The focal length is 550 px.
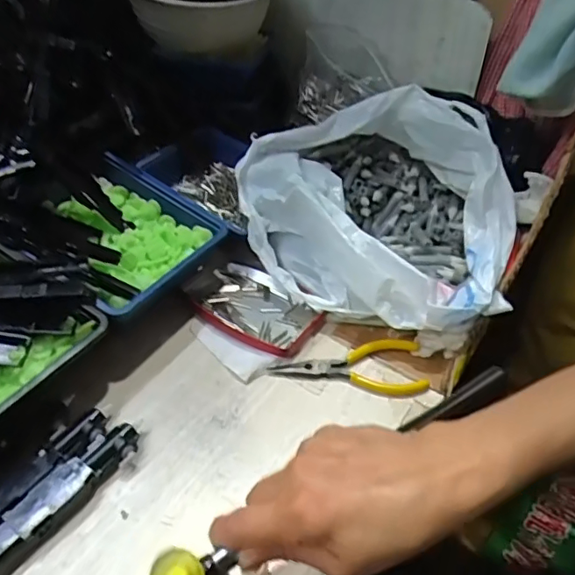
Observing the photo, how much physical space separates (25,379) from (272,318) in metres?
0.207

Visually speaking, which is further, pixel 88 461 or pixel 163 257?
pixel 163 257

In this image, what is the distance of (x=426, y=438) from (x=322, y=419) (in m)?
0.149

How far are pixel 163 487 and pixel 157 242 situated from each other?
219mm

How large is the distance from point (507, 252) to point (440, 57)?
240mm

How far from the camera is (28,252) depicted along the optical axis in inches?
16.81

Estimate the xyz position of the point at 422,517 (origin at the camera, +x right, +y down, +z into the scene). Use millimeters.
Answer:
(62, 106, 251)

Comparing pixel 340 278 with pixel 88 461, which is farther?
pixel 340 278

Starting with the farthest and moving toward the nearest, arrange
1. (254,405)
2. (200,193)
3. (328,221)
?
(200,193)
(328,221)
(254,405)

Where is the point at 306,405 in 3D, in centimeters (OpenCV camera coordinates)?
(1.5, 9.3, 43.3)

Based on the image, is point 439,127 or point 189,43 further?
point 189,43

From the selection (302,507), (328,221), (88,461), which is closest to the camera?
(302,507)

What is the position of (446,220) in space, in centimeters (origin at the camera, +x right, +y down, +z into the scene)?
(16.0, -6.7, 55.1)

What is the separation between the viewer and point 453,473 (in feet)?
0.860

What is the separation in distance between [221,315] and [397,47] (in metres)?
0.352

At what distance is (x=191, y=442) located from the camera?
40.0 cm

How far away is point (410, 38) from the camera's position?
588 mm

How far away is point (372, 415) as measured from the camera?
1.400ft

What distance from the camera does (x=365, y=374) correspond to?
1.492 feet

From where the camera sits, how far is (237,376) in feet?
1.459

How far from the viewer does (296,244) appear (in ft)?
1.668

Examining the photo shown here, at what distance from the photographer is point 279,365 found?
0.452 m

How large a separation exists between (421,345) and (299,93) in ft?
1.086
